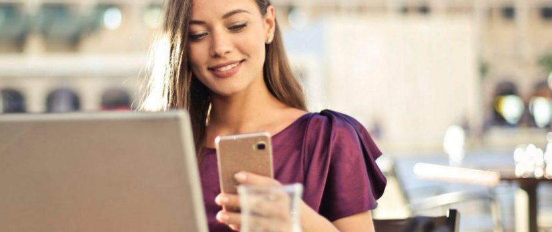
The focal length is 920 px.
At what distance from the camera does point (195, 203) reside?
2.73 ft

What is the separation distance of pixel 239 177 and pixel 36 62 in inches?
1384

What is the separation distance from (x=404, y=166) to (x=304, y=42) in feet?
39.8

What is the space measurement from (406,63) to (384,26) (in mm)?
1671

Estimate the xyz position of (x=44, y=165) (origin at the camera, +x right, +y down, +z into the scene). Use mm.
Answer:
(-219, 47, 865)

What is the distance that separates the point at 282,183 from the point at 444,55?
117 ft

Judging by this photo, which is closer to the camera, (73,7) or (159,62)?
(159,62)

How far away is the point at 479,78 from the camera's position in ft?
127

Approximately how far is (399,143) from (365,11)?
814 cm

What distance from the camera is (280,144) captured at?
1578 mm

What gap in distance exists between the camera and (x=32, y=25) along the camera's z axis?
36.2 m

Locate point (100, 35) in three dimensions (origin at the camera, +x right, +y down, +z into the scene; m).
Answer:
(-7.34, -3.37, 38.17)

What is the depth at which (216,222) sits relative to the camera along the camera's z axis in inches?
57.0

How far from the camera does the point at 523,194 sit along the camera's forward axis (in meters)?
4.88

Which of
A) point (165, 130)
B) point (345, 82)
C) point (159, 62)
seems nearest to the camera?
point (165, 130)

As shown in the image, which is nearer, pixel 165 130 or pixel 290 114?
pixel 165 130

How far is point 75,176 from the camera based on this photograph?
0.86m

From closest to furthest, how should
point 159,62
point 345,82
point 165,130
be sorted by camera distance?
point 165,130
point 159,62
point 345,82

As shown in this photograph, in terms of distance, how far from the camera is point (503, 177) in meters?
4.77

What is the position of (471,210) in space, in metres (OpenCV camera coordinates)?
(2.15, 1.04, 10.18)

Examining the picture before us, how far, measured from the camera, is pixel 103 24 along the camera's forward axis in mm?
38164

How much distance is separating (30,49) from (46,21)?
4.37ft

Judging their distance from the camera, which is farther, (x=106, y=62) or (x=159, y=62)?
(x=106, y=62)
